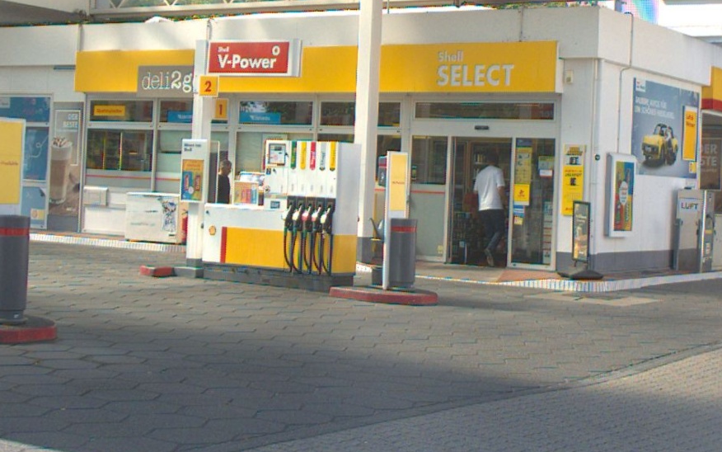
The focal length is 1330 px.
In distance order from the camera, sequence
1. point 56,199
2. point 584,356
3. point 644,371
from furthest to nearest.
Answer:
1. point 56,199
2. point 584,356
3. point 644,371

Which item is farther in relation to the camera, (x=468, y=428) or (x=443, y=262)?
(x=443, y=262)

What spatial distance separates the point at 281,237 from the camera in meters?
18.5

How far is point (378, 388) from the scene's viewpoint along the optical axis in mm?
9991

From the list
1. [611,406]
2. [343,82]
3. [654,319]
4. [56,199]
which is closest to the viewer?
[611,406]

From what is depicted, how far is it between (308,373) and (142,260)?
38.5ft

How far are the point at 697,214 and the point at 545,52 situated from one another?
591 centimetres

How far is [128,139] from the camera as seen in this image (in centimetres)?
2940

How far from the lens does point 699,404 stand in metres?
9.86

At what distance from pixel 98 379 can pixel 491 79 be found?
44.9ft

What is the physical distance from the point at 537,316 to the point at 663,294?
458 cm

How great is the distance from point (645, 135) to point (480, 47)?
3501 mm

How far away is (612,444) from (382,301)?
9.01 meters

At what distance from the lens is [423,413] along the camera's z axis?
347 inches

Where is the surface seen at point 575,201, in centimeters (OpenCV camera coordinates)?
(351, -38, 2167)

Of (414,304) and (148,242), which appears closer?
(414,304)

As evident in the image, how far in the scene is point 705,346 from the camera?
13707 mm

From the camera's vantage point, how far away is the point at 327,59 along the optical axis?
2424cm

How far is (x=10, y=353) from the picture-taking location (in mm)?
10853

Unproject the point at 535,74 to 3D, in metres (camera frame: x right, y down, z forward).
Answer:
(2.88, -2.38, 21.84)

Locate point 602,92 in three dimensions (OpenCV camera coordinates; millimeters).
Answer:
(3970, -2078, 21662)

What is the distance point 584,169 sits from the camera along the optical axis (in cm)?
2169

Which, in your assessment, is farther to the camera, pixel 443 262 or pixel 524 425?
pixel 443 262
